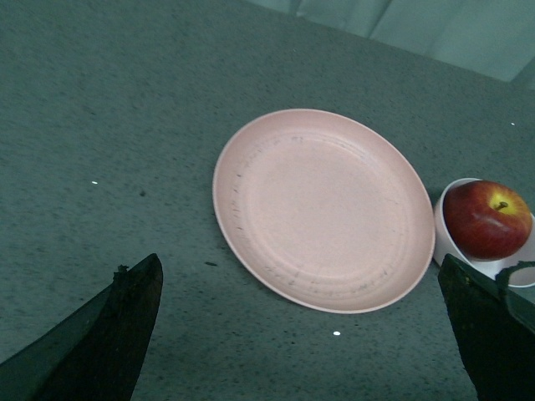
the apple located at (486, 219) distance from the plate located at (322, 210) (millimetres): 151
